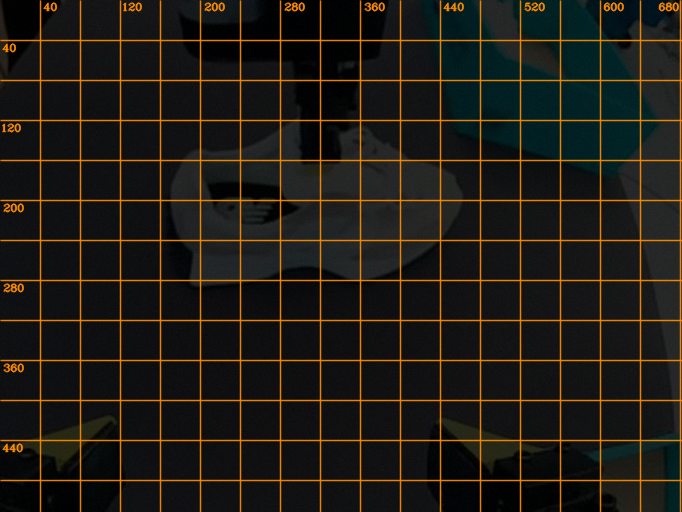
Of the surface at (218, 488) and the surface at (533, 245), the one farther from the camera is the surface at (533, 245).
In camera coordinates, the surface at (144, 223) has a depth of 15.7 inches.
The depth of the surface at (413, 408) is 14.8 inches.
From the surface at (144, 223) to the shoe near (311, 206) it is 7.4 inches.
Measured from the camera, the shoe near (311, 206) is 12.8 inches away.
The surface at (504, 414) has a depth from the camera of 15.4 inches.
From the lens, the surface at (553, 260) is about 19.5 inches away.
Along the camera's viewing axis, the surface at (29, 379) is 11.9 inches out.
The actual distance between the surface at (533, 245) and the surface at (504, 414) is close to 8.3 inches.
